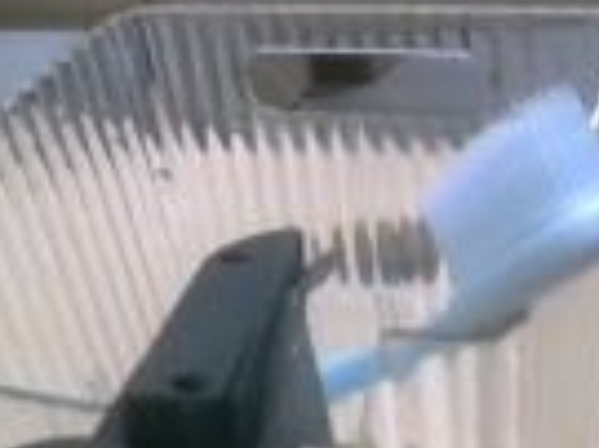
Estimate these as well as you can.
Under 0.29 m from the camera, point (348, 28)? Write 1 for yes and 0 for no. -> 1
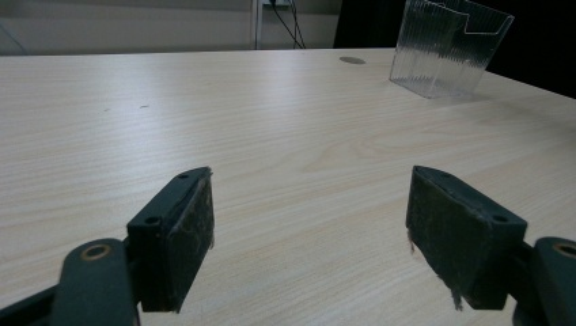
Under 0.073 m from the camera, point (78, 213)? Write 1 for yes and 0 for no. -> 0
